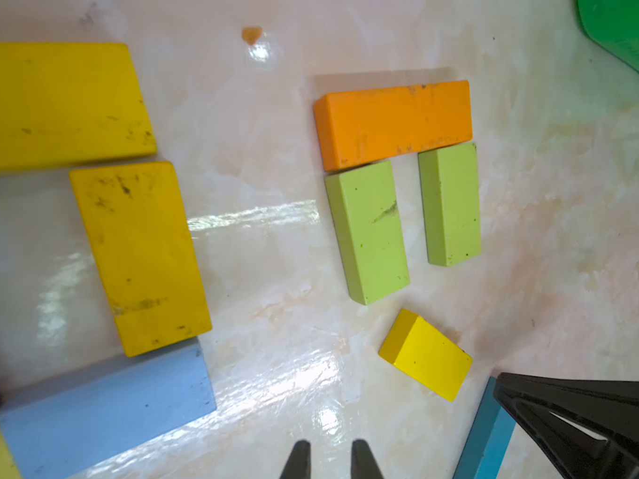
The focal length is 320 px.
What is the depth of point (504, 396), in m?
0.196
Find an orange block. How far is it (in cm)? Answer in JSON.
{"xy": [390, 122], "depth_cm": 14.5}
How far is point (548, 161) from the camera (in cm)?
22.9
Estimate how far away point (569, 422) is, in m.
0.173
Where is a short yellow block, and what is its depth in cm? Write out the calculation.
Position in the image: (418, 349)
Endpoints: (412, 378), (441, 333)
Apparent size = √((441 − 412)² + (378 − 333)²) = 54 px
True size ≈ 2.9 cm
Depth = focal length × true size ÷ apparent size = 320 × 2.9 ÷ 54 = 17.2 cm
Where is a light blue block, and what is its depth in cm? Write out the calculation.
Position in the image: (89, 413)
Endpoints: (90, 366), (128, 449)
Apparent size = √((128 − 90)² + (449 − 366)²) = 91 px
True size ≈ 3.1 cm
Depth = focal length × true size ÷ apparent size = 320 × 3.1 ÷ 91 = 10.9 cm
